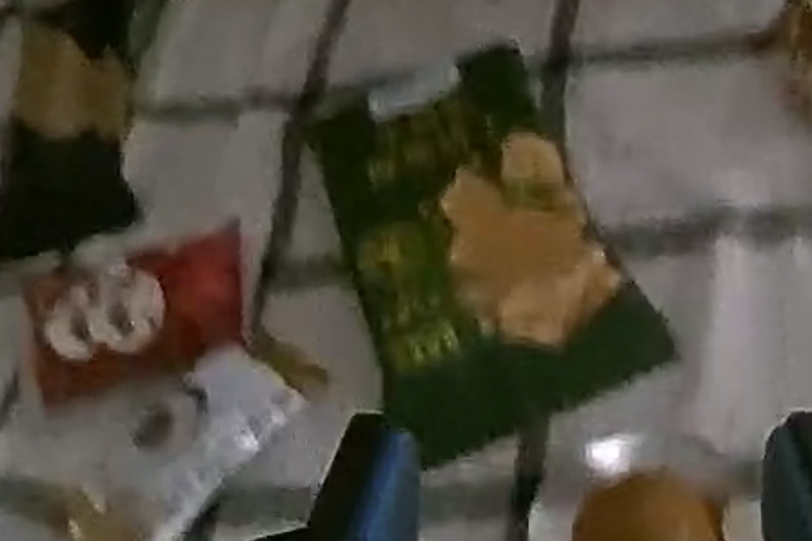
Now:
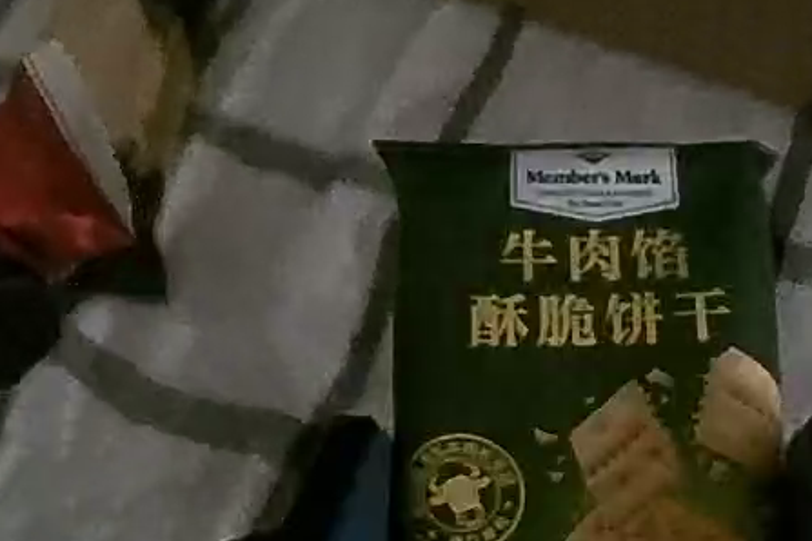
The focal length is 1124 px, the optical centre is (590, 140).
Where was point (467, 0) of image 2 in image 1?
out of view
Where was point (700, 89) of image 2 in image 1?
out of view
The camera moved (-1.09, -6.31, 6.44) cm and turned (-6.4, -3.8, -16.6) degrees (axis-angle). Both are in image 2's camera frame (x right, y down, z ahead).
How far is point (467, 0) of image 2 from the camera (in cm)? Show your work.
Match in image 1: out of view, so can't triangulate
Estimated depth ≈ 22.0 cm
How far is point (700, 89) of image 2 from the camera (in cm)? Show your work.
Match in image 1: out of view, so can't triangulate
Estimated depth ≈ 20.4 cm
